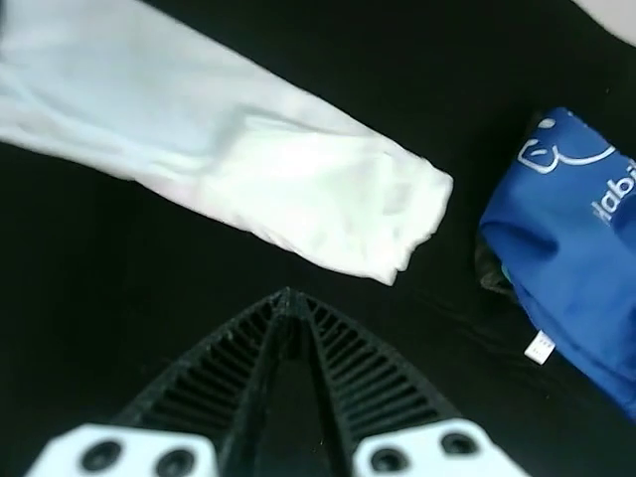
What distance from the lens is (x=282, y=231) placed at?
12.59 inches

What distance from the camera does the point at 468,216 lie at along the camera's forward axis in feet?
1.131

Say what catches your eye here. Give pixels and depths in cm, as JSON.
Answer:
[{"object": "blue shirt", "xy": [581, 239], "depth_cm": 29.1}]

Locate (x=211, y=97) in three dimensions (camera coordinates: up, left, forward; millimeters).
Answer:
(100, 85, 321)

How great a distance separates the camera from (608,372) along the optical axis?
292mm

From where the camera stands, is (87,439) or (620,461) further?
(620,461)

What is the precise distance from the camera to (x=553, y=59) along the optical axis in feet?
1.202

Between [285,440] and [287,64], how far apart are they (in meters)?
0.268

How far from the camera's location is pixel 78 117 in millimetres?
306

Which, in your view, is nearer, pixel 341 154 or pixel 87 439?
pixel 87 439

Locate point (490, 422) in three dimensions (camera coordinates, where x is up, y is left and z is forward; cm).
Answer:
(-13.6, -11.8, 33.2)

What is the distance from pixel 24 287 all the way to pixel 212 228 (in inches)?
4.90

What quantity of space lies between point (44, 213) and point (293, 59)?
20.2 cm

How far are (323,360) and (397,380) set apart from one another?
0.018 meters

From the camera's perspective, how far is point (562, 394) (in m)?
0.344

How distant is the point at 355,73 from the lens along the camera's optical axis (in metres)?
0.339

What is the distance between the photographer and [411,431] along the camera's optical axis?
0.080m
